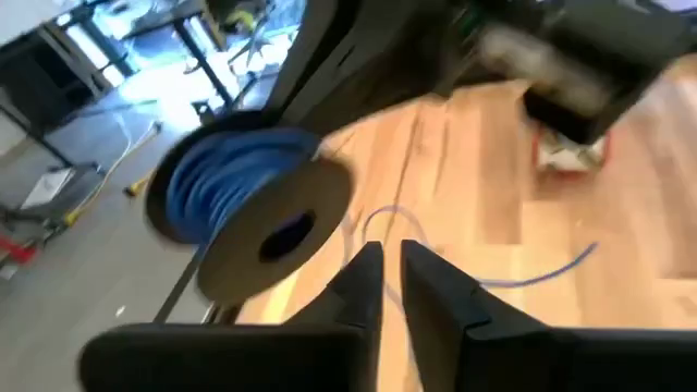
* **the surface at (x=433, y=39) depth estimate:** 12.2 centimeters
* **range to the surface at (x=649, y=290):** 25.9 centimeters
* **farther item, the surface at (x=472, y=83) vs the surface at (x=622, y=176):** the surface at (x=472, y=83)
